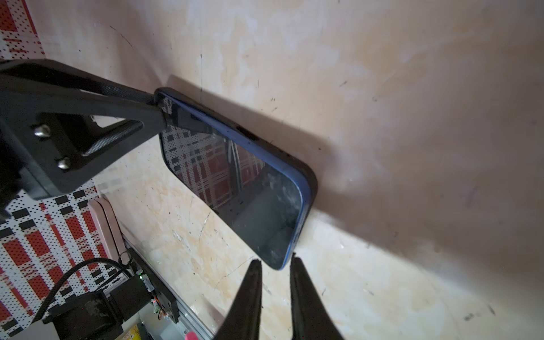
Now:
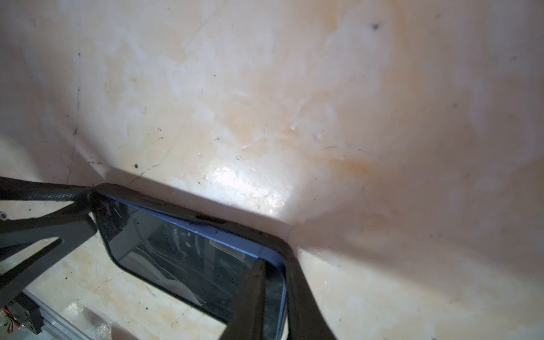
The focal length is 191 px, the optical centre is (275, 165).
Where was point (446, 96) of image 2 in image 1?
out of view
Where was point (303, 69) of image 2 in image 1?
out of view
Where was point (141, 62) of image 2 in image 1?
[253, 32]
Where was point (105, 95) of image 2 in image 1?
[222, 85]
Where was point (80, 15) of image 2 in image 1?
[201, 17]
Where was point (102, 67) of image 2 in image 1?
[219, 57]
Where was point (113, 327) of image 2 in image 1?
hidden
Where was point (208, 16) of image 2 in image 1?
out of view
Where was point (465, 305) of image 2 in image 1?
out of view
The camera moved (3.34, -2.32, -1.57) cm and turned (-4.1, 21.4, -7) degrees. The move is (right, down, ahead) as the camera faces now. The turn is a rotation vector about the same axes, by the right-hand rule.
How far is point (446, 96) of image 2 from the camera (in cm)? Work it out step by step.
In image 1: out of view, so can't triangulate
Estimated depth ≈ 6.6 cm
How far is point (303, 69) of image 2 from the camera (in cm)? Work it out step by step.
In image 1: out of view, so can't triangulate
Estimated depth ≈ 7.7 cm
